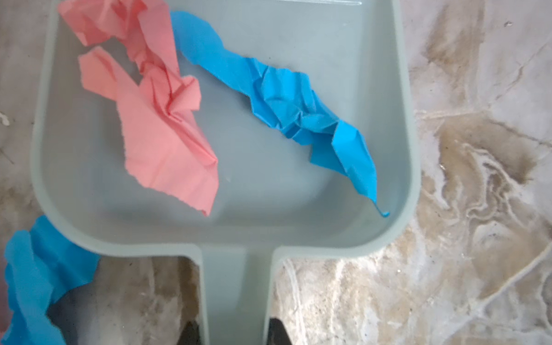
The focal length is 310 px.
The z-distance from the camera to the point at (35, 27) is 5 inches.
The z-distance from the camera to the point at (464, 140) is 6 inches.
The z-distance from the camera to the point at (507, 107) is 6 inches.
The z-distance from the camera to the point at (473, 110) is 6 inches.
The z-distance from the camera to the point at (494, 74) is 6 inches.
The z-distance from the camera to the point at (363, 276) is 6 inches.
